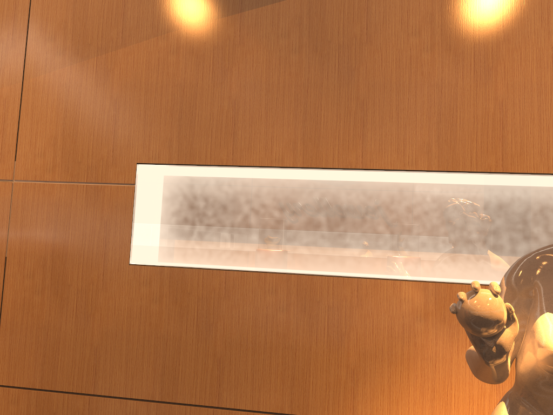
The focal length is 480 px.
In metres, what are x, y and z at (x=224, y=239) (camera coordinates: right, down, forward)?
(-0.20, 0.12, 1.86)

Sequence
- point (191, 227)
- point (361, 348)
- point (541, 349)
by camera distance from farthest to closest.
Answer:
point (191, 227)
point (361, 348)
point (541, 349)

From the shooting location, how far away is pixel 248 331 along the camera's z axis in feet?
5.93

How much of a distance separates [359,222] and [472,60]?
0.73 m

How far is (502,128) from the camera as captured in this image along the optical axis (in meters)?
1.74

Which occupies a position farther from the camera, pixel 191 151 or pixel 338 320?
pixel 191 151

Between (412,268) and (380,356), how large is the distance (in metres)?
0.34

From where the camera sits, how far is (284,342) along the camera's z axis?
178 cm

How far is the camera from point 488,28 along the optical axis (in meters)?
1.78

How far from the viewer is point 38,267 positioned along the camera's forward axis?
195 centimetres

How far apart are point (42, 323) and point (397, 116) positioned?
63.7 inches

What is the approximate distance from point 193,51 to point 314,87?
0.52 metres

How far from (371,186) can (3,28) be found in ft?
5.59

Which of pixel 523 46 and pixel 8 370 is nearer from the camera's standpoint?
pixel 523 46

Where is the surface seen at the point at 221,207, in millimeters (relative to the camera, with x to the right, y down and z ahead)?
(-216, 1, 1870)

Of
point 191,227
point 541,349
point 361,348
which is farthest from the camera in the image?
point 191,227

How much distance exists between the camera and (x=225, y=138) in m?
1.89

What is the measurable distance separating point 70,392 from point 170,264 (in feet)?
2.10

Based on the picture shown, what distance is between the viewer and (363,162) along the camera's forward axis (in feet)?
5.91

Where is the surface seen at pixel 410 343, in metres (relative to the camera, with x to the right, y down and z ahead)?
(0.48, 0.49, 1.72)

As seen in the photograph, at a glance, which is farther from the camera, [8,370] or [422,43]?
[8,370]

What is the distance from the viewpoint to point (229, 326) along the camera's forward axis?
1.82 m

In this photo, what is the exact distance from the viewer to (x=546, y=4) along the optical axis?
5.77ft
